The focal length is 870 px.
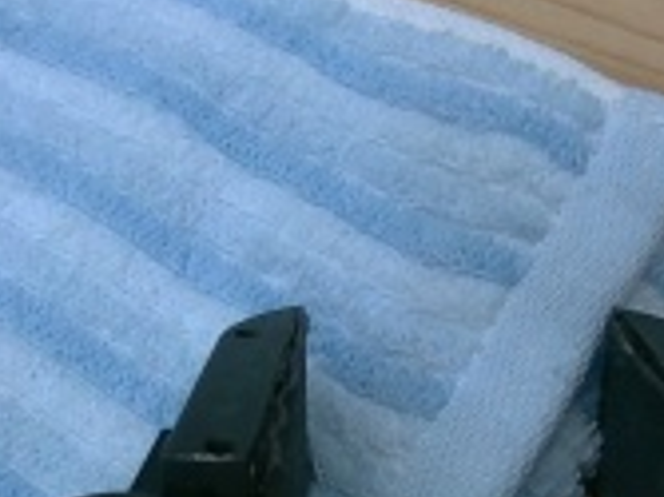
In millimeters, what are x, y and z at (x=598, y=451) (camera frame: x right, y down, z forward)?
(31, 24, 98)

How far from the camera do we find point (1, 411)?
106mm

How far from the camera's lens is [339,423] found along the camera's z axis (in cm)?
10.0

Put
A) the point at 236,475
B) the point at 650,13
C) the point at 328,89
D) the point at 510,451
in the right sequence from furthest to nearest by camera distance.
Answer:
the point at 650,13 → the point at 328,89 → the point at 510,451 → the point at 236,475

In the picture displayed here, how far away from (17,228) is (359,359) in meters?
0.05

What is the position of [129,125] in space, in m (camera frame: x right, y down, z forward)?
(-0.028, -0.017, 0.126)

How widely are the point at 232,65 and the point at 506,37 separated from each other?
39 millimetres

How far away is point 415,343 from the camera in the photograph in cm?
10.2

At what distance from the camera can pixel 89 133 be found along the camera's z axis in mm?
127

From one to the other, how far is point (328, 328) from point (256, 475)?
0.04 m

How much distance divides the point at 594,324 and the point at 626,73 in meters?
0.06

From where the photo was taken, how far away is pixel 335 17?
0.13 metres

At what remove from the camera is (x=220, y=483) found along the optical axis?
0.06 meters

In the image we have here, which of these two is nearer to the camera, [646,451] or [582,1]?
[646,451]

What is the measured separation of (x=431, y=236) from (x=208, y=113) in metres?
0.04

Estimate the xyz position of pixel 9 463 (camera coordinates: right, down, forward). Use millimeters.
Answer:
(-38, 25, 102)

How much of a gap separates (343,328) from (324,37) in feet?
0.15

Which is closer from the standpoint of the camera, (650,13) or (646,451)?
(646,451)

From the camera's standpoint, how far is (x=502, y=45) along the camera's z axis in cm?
11.7

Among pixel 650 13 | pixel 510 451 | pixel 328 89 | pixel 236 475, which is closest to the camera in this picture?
pixel 236 475

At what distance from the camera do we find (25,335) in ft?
0.36

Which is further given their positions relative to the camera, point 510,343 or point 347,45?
point 347,45

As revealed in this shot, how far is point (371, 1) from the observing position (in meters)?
0.13
